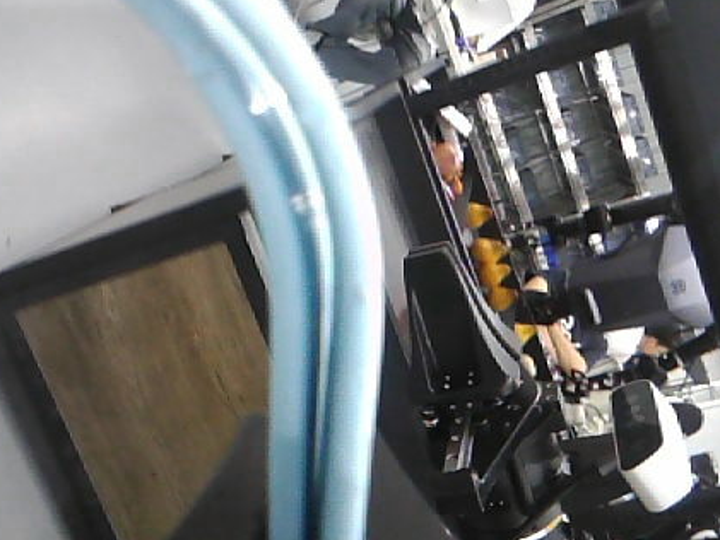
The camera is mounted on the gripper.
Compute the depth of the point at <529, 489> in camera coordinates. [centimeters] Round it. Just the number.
41
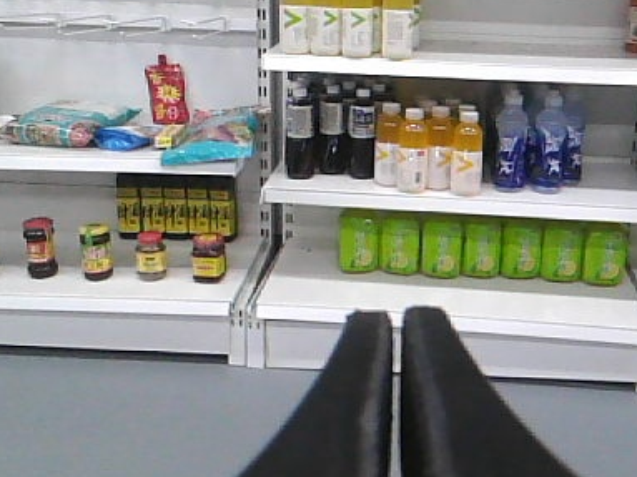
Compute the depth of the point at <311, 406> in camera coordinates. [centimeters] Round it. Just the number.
9
